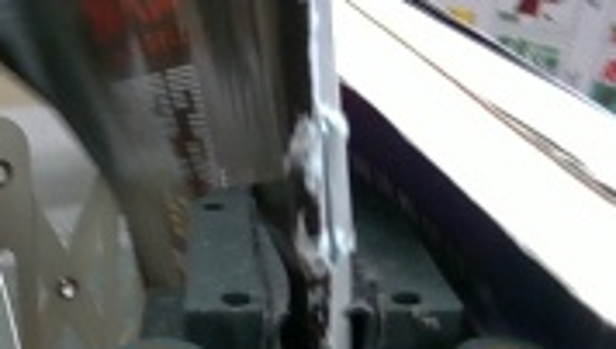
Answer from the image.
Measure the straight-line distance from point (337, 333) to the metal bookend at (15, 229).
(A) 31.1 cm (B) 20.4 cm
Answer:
B
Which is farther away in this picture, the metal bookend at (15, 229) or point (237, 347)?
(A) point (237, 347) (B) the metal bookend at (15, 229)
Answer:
B
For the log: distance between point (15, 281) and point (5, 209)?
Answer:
3.0 cm
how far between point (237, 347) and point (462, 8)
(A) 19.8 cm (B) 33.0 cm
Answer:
A
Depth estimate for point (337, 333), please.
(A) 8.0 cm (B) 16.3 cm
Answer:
A
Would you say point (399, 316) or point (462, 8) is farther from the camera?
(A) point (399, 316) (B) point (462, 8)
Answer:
B
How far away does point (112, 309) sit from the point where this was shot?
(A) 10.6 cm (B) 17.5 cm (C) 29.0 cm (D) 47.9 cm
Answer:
C
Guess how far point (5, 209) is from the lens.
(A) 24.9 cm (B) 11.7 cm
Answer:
A
